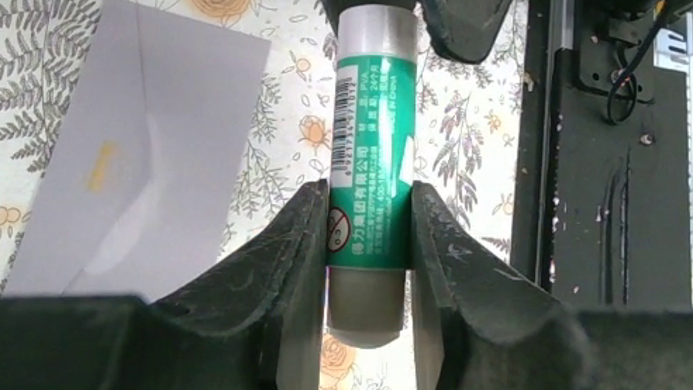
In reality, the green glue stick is 1.8 centimeters wide.
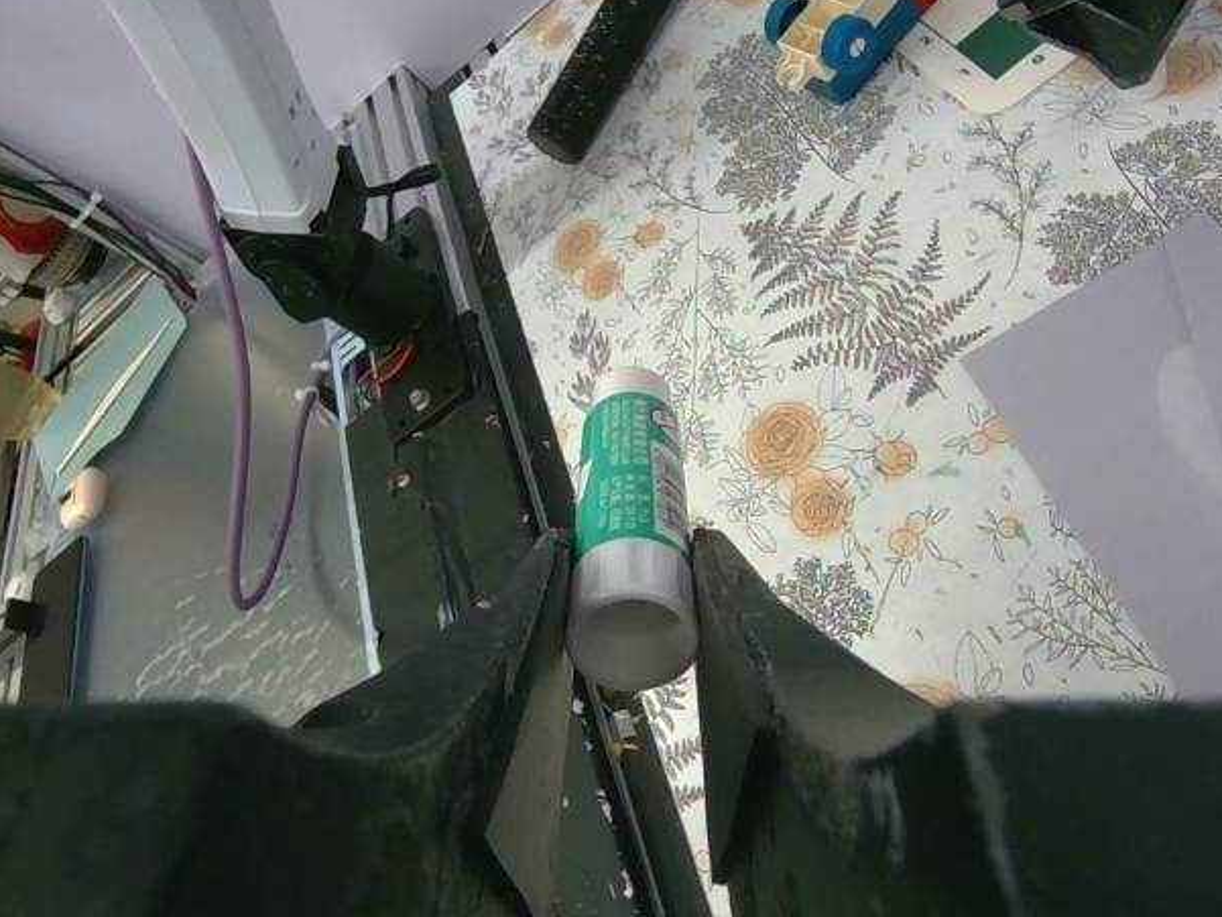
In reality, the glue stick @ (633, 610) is 1.7 centimeters wide.
